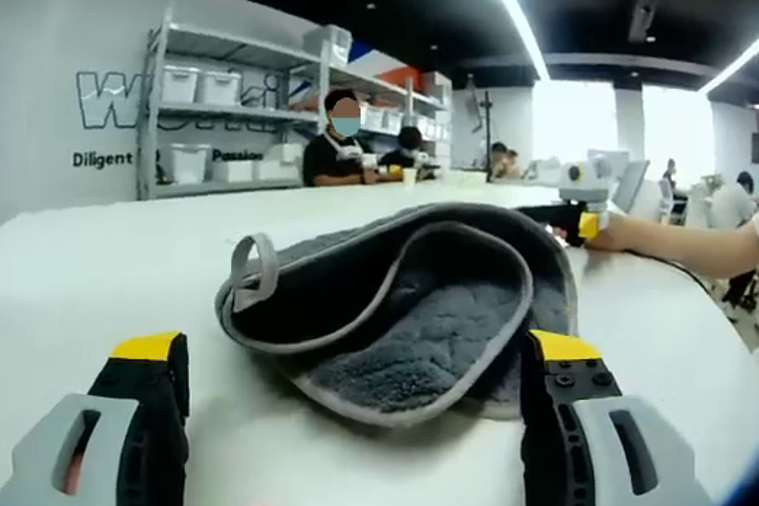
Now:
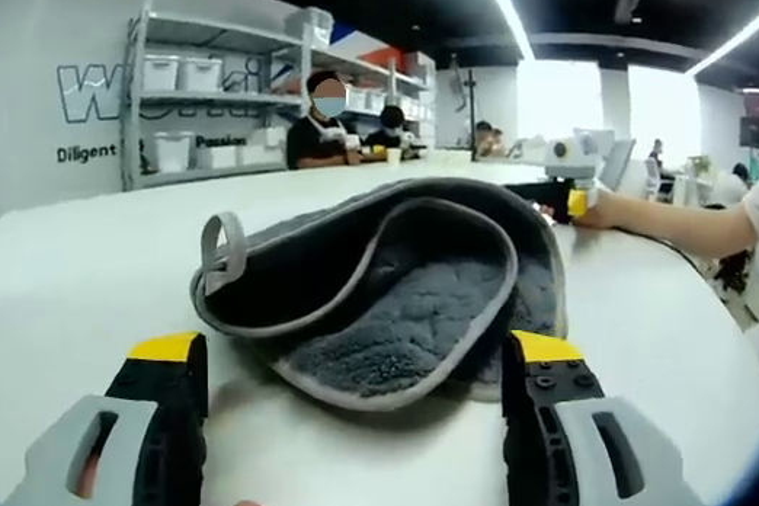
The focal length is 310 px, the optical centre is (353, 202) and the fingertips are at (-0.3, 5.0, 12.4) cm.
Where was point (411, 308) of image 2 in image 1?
[431, 329]
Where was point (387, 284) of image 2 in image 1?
[408, 305]
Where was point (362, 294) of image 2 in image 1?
[384, 314]
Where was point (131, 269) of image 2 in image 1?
[148, 279]
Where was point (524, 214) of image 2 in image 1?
[538, 238]
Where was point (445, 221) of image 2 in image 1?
[464, 245]
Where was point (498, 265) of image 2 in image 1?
[513, 288]
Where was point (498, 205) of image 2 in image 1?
[514, 230]
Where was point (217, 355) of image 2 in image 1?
[237, 368]
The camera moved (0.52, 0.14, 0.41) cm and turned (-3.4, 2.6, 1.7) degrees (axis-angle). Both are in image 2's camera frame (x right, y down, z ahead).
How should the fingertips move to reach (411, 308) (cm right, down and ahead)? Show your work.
In image 1: (431, 329)
Lens distortion: small
Corrected for the turn = (431, 329) rotated by (3.4, -2.6, -1.7) degrees = (418, 305)
Shift in x = 418 - 411 = 7 px, too small to triangulate
Estimated depth: about 13.0 cm
Right of the camera: about 2.6 cm
Down from the camera: about 4.7 cm
Offset = (right, down, depth) - fingertips = (2.6, 4.7, 13.0) - (-0.3, 5.0, 12.4) = (2.9, -0.3, 0.6) cm
Between the fingers? maybe
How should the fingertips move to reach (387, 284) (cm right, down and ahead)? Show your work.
In image 1: (408, 305)
Lens distortion: small
Corrected for the turn = (408, 305) rotated by (3.4, -2.6, -1.7) degrees = (395, 283)
Shift in x = 395 - 387 = 8 px, too small to triangulate
Estimated depth: about 14.9 cm
Right of the camera: about 1.7 cm
Down from the camera: about 4.1 cm
Offset = (right, down, depth) - fingertips = (1.7, 4.1, 14.9) - (-0.3, 5.0, 12.4) = (2.0, -0.9, 2.5) cm
Between the fingers? no
